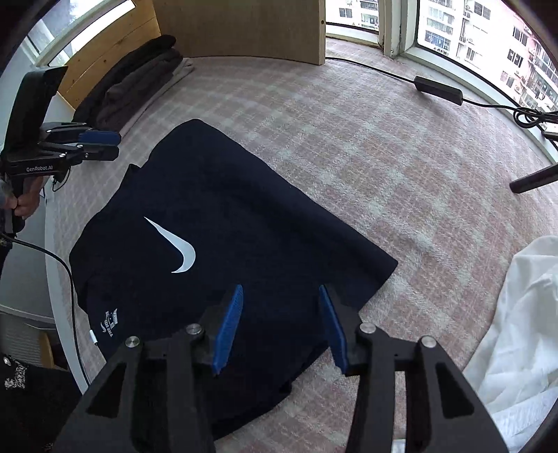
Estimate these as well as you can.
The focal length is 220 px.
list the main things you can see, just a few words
dark clothing, blue-tipped grippers, white fabric, black cable, windows
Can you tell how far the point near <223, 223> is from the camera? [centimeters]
17.2 cm
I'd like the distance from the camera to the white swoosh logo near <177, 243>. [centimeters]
17.5 cm
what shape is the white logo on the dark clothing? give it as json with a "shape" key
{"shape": "curved swoosh"}
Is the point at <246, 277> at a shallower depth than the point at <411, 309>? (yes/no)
no
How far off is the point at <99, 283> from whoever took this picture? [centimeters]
17.4 cm
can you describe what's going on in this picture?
a dark piece of clothing is lying loosely folded on a light, faintly patterned surface, with a gripper's blue-tipped jaws reaching in from the bottom. another blue-tipped gripper is at the left, and there's a pile of dark fabric in the top left. white fabric sits at the right edge, and buildings show through the windows at the top.
